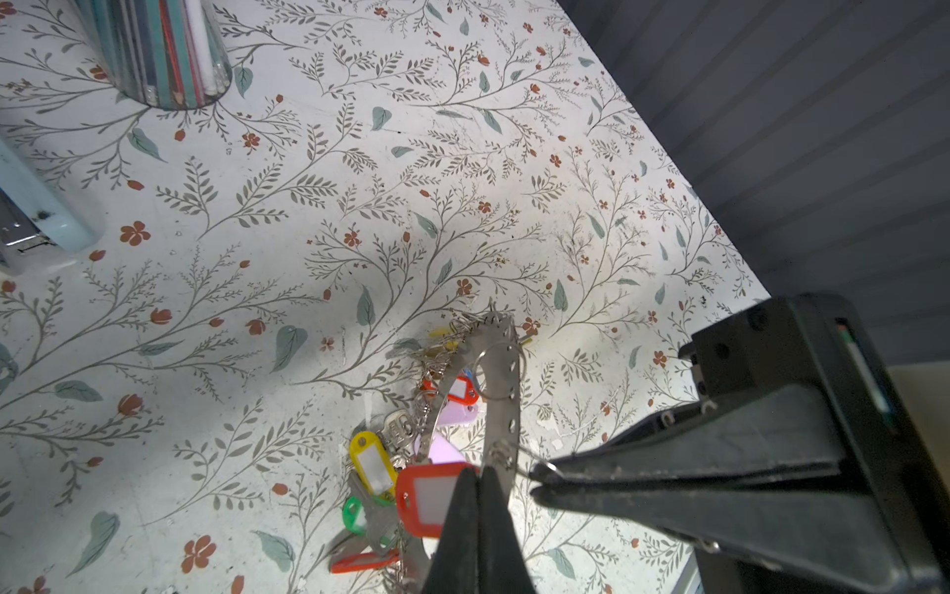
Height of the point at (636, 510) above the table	20 cm
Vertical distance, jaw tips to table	18 cm
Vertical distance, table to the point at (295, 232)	0 cm
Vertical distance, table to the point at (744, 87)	9 cm
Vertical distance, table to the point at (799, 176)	9 cm
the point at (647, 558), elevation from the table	0 cm
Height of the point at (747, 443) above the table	21 cm
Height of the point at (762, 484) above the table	21 cm
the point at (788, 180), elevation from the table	8 cm
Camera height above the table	28 cm
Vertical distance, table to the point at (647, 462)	20 cm
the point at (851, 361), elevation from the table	22 cm
